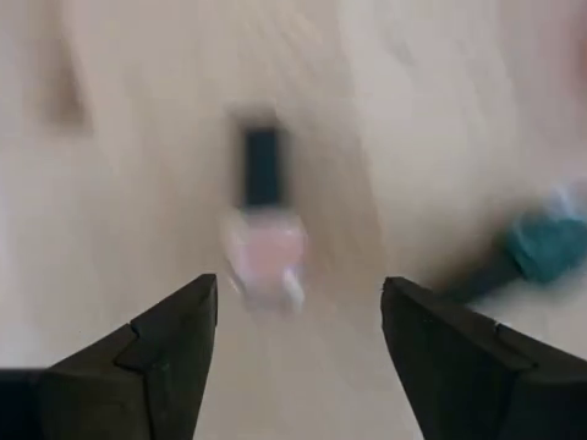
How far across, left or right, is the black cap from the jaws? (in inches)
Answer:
left by 0.3
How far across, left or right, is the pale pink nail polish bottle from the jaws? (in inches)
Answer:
left by 0.3
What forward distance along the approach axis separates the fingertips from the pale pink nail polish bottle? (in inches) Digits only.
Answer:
1.3
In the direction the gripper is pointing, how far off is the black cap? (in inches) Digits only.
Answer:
1.6
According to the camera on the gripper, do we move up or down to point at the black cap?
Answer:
up
